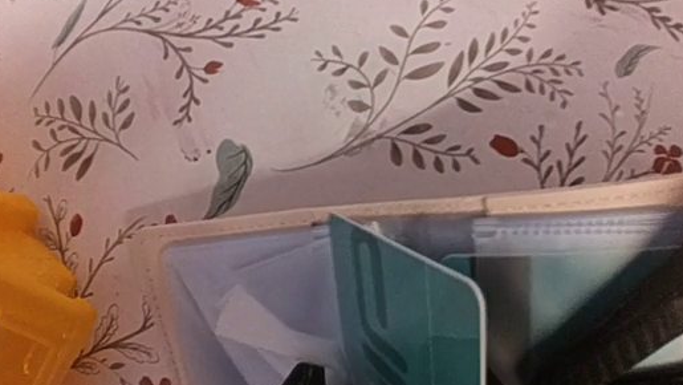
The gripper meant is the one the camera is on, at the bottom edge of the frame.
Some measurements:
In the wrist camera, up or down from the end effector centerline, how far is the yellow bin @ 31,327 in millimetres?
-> up 8 mm
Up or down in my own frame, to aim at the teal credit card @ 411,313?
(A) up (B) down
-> A
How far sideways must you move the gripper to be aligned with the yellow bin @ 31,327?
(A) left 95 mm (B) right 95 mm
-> A
